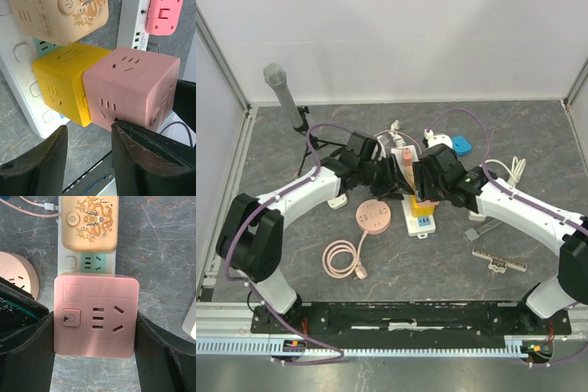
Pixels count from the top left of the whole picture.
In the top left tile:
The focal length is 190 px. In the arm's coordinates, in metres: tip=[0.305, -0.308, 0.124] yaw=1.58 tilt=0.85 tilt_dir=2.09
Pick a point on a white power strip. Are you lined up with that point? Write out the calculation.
White power strip: pixel (8, 48)
Spot straight below the gripper: (33, 95)
Error right in the picture: about -0.017 m
Error up in the picture: about 0.053 m
Picture right, in the arm's axes = (cos(yaw), sin(yaw)) = (cos(1.58), sin(1.58)) = (-0.009, 1.000)
Picture up, in the arm's axes = (-sin(yaw), cos(yaw)) = (-1.000, -0.009)
Move = error right * picture right + error up * picture up = -0.017 * (-0.009, 1.000) + 0.053 * (-1.000, -0.009) = (-0.053, -0.017) m
Goal = tip + move = (0.305, -0.308) + (-0.053, -0.017) = (0.252, -0.325) m
Length of the move = sqrt((-0.053)^2 + (-0.017)^2) = 0.056 m
Lined up (within 0.02 m)? 0.056 >= 0.02, so no
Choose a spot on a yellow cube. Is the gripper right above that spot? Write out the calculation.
Yellow cube: pixel (64, 82)
Spot straight below the gripper: (33, 95)
Error right in the picture: about 0.005 m
Error up in the picture: about 0.028 m
Picture right, in the arm's axes = (cos(yaw), sin(yaw)) = (cos(1.58), sin(1.58)) = (-0.009, 1.000)
Picture up, in the arm's axes = (-sin(yaw), cos(yaw)) = (-1.000, -0.009)
Move = error right * picture right + error up * picture up = 0.005 * (-0.009, 1.000) + 0.028 * (-1.000, -0.009) = (-0.028, 0.005) m
Goal = tip + move = (0.305, -0.308) + (-0.028, 0.005) = (0.277, -0.303) m
Length of the move = sqrt((-0.028)^2 + 0.005^2) = 0.028 m
Lined up (within 0.02 m)? 0.028 >= 0.02, so no
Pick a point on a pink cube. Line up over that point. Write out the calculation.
Pink cube: pixel (130, 91)
Spot straight below the gripper: (33, 95)
Error right in the picture: about 0.017 m
Error up in the picture: about 0.034 m
Picture right, in the arm's axes = (cos(yaw), sin(yaw)) = (cos(1.58), sin(1.58)) = (-0.009, 1.000)
Picture up, in the arm's axes = (-sin(yaw), cos(yaw)) = (-1.000, -0.009)
Move = error right * picture right + error up * picture up = 0.017 * (-0.009, 1.000) + 0.034 * (-1.000, -0.009) = (-0.034, 0.017) m
Goal = tip + move = (0.305, -0.308) + (-0.034, 0.017) = (0.271, -0.291) m
Length of the move = sqrt((-0.034)^2 + 0.017^2) = 0.038 m
Lined up already (within 0.02 m)? 0.038 >= 0.02, so no
